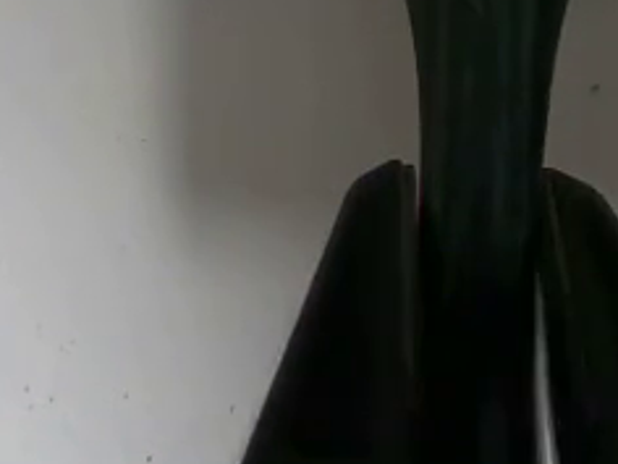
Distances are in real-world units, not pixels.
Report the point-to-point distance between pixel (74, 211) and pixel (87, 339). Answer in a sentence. It's about 1.0 inches.
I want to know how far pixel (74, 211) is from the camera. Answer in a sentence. Its depth is about 6.6 inches.
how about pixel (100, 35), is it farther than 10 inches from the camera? no
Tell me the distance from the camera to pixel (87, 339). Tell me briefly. 6.9 inches or so.
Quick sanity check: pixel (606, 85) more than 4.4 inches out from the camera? yes
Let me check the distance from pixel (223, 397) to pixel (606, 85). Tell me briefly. Around 3.7 inches.
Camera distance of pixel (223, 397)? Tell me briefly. About 6.8 inches.
